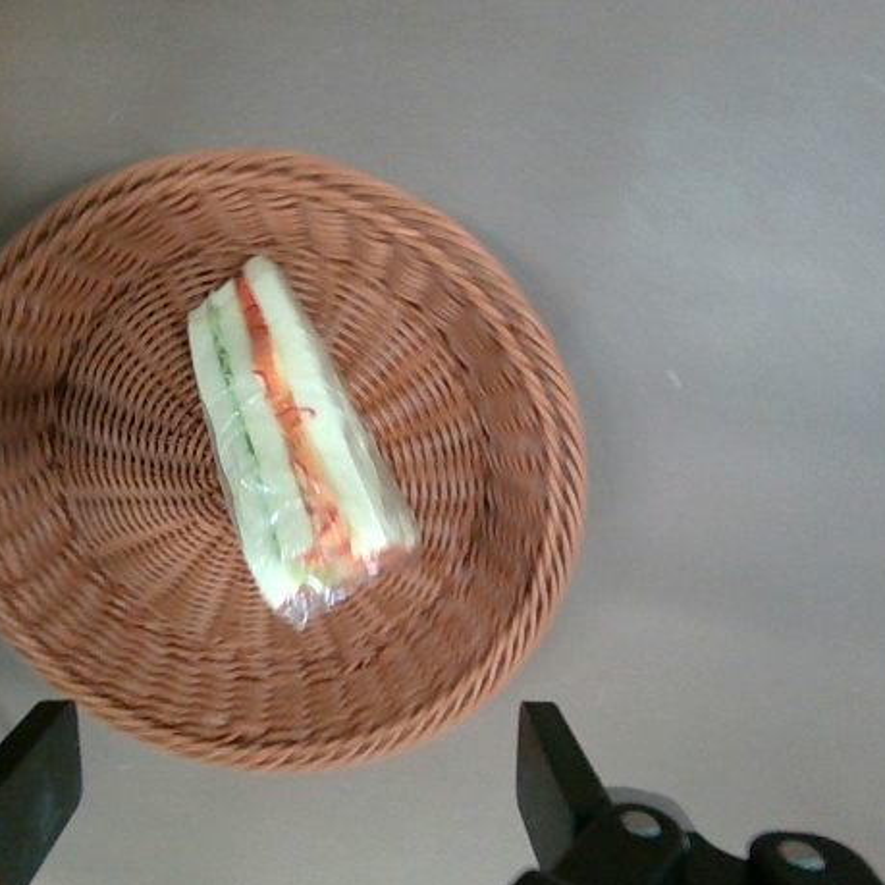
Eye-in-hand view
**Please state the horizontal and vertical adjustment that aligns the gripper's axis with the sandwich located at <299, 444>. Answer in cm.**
0.9 cm left, 4.4 cm up

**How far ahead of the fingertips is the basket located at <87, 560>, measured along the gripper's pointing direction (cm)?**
23.1 cm

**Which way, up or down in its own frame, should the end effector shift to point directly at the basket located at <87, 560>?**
Down

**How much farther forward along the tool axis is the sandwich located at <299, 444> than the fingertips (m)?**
0.120 m

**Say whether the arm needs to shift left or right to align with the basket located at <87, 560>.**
Left

